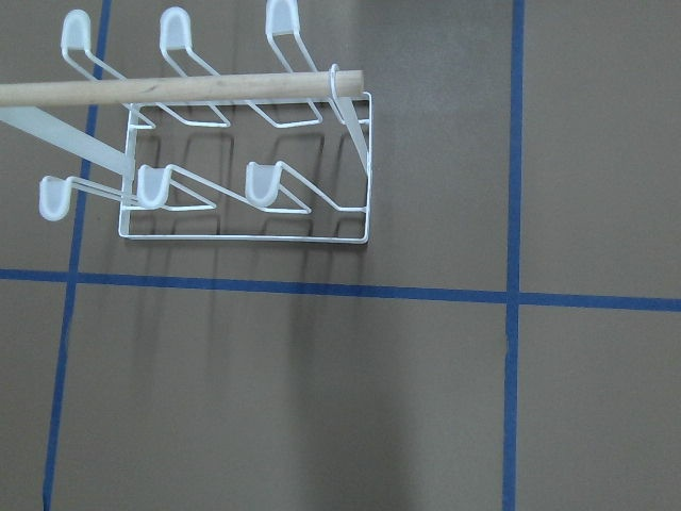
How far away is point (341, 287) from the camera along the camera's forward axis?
16.70 inches

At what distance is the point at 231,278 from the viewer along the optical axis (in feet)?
1.444

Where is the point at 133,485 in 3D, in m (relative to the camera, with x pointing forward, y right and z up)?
(0.431, -0.183, -0.204)

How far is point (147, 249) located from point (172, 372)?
0.375ft

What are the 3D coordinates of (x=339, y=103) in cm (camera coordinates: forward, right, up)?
(27.3, -0.1, 8.3)

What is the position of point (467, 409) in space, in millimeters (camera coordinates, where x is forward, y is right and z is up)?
(397, 101, -125)

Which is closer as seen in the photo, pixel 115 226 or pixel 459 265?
pixel 459 265

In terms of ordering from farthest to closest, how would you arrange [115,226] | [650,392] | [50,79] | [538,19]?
[50,79] → [115,226] → [538,19] → [650,392]

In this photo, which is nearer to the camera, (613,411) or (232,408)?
(613,411)

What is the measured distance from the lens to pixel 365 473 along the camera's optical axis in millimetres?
403

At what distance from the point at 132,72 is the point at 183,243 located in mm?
180

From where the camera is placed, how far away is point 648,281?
0.387 meters

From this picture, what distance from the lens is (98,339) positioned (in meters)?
0.453

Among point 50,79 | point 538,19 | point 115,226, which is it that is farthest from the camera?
point 50,79

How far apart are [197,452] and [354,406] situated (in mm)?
144

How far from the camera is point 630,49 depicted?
410 mm

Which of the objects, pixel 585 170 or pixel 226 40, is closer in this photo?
pixel 585 170

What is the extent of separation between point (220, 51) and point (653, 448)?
0.499 meters

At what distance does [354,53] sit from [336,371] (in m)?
0.283

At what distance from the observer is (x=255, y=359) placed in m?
0.428

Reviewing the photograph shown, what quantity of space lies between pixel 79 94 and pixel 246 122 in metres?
0.182

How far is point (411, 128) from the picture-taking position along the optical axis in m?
0.430

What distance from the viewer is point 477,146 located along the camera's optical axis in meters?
0.420
